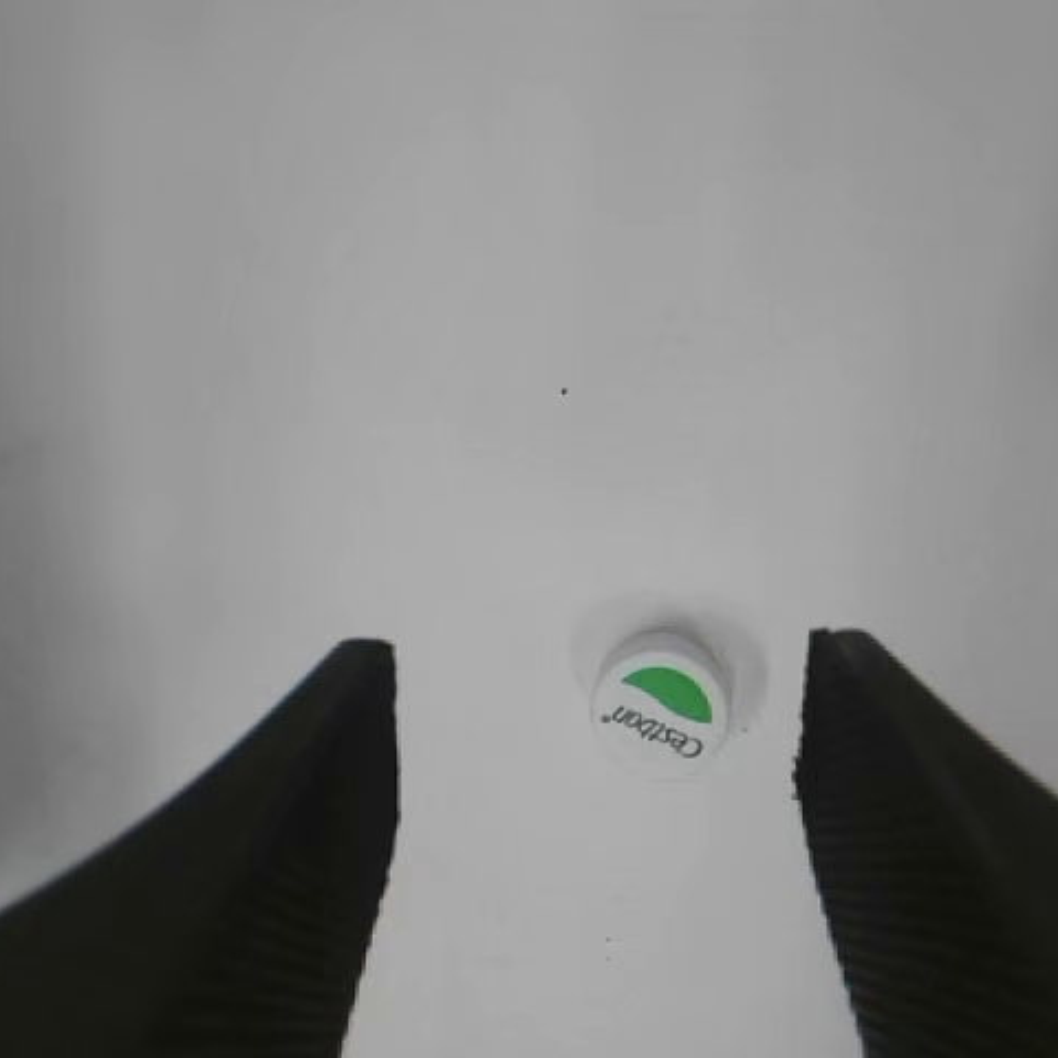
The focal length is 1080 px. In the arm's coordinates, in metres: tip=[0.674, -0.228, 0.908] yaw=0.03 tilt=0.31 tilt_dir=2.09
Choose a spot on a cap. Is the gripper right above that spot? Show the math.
Cap: pixel (662, 697)
Where the gripper would land: (673, 516)
Error right in the picture ~ -0.001 m
Error up in the picture ~ -0.039 m
Picture right, in the arm's axes = (cos(yaw), sin(yaw)) = (cos(0.03), sin(0.03)) = (1.000, 0.030)
Picture up, in the arm's axes = (-sin(yaw), cos(yaw)) = (-0.030, 1.000)
Move = error right * picture right + error up * picture up = -0.001 * (1.000, 0.030) + (-0.039) * (-0.030, 1.000) = (0.000, -0.039) m
New position = tip + move = (0.674, -0.228) + (0.000, -0.039) = (0.674, -0.267) m
Distance to move = sqrt(0.000**2 + (-0.039)**2) = 0.039 m
Lined up (within 0.02 m)? 0.039 >= 0.02, so no
